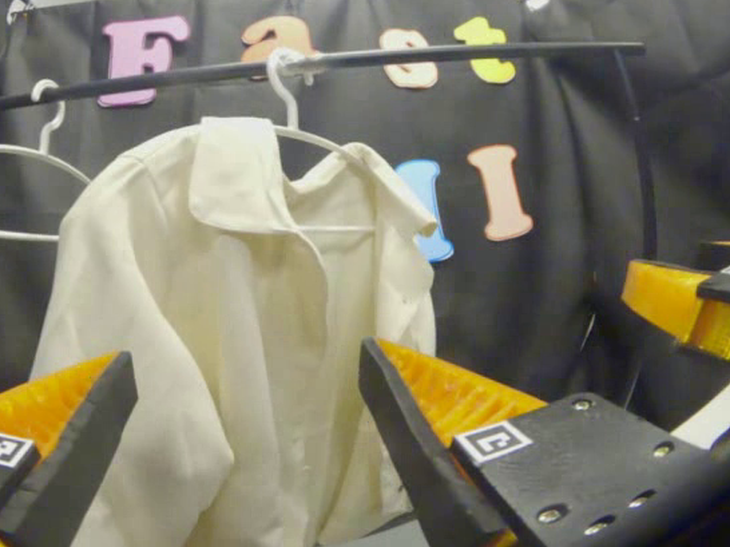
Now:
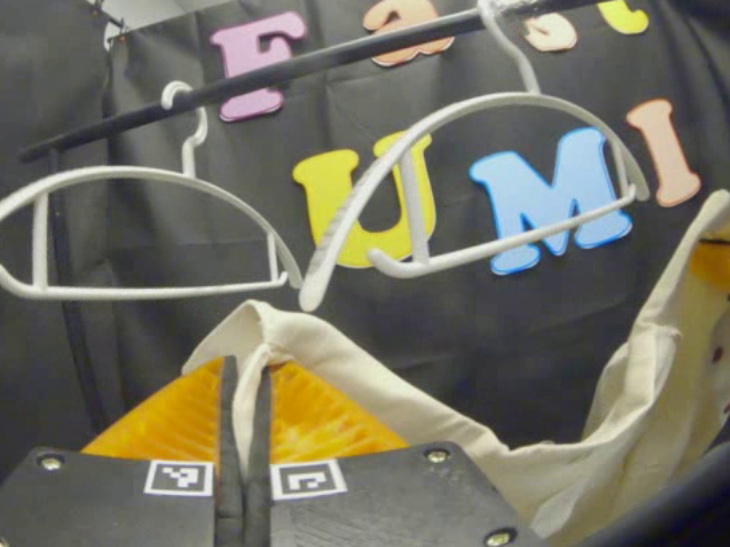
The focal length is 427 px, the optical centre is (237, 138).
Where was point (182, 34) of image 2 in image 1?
[79, 20]
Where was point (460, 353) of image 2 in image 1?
hidden
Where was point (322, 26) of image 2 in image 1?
[205, 33]
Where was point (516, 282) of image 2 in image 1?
hidden
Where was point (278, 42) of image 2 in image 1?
[162, 41]
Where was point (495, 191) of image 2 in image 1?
hidden
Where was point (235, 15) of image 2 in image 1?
[131, 10]
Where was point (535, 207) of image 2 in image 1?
hidden
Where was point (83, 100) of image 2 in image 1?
out of view
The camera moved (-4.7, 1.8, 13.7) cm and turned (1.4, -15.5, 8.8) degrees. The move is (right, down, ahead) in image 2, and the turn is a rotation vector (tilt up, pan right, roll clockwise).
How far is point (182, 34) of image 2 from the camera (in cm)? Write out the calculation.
Same point in image 1: (79, 20)
Lens distortion: too large to triangulate
Depth by eye ≈ 132.3 cm
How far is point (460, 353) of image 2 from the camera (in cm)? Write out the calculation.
Same point in image 1: hidden, so can't triangulate
Depth by eye ≈ 68.7 cm
